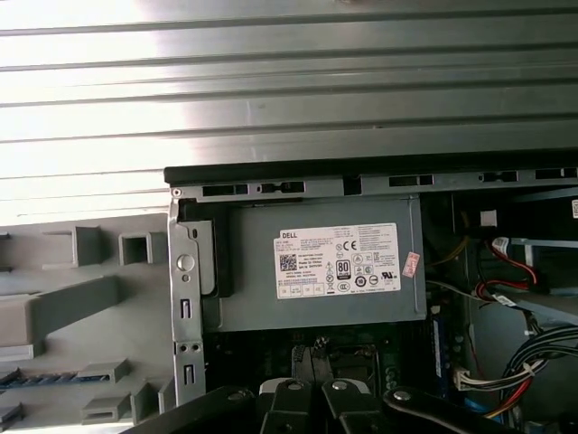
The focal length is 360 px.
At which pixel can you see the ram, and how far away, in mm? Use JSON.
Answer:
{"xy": [36, 378], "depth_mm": 359}

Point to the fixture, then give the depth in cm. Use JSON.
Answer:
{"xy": [63, 303], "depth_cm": 27.3}

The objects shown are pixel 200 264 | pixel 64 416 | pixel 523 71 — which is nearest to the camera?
pixel 200 264

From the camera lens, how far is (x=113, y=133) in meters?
0.380

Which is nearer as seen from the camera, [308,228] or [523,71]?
[308,228]

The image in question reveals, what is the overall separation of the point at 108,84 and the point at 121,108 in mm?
30

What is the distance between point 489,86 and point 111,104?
1.347 feet

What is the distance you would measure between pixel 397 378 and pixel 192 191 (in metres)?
0.285

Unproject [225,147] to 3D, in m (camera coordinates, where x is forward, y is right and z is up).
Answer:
(0.381, -0.066, 0.079)

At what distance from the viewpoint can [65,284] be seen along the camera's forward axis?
36.7 centimetres

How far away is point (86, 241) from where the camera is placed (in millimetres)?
346

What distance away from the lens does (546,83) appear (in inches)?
15.30

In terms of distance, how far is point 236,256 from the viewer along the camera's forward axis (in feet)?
0.725

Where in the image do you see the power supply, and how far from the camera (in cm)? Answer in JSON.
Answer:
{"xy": [317, 262], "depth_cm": 22.3}

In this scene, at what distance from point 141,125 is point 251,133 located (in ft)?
0.387

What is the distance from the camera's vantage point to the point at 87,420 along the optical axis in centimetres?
34.4

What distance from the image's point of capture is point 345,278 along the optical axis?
0.731ft

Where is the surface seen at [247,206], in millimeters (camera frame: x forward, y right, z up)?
(222, -25, 9)

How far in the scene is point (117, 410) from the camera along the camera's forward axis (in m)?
0.345

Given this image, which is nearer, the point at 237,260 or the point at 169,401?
the point at 237,260
